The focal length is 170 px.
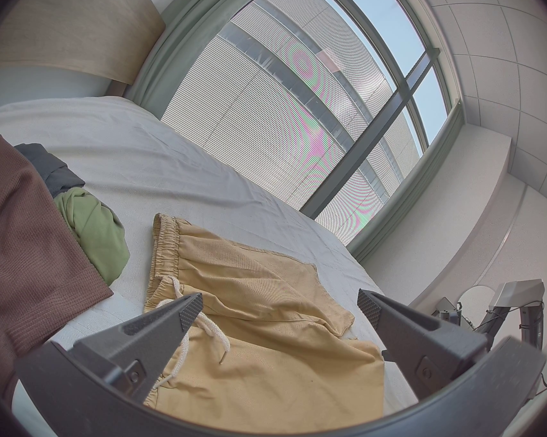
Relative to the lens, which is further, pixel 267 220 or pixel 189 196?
pixel 267 220

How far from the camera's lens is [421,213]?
1565 mm

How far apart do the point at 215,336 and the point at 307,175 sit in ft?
4.487

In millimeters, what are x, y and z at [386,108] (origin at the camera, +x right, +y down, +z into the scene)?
(1067, -1031, 1170)

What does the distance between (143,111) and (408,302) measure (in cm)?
262.0

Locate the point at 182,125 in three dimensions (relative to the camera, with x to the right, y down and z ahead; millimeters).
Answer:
(-578, -583, 879)

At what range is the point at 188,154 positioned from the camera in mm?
634

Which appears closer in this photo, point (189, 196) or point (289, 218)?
point (189, 196)

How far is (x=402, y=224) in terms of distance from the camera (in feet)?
5.608

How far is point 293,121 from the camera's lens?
1.091m

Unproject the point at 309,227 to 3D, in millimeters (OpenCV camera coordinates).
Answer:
(237, 62, 1075)

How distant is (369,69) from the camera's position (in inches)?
38.56

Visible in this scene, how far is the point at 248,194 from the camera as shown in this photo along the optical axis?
2.519 ft

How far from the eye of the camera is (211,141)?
99.9cm

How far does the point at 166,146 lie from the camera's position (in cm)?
53.4

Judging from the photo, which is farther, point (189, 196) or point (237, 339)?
point (189, 196)

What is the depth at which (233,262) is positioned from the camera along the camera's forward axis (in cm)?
23.5

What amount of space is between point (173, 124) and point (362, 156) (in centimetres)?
145.8

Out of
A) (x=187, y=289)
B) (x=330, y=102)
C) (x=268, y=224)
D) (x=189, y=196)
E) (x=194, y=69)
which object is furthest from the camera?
(x=330, y=102)

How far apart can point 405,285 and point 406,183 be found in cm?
111.6

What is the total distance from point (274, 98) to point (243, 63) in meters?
0.317

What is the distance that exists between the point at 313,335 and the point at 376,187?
5.749 feet

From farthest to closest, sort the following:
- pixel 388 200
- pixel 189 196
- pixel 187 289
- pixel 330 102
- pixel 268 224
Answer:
pixel 388 200
pixel 330 102
pixel 268 224
pixel 189 196
pixel 187 289
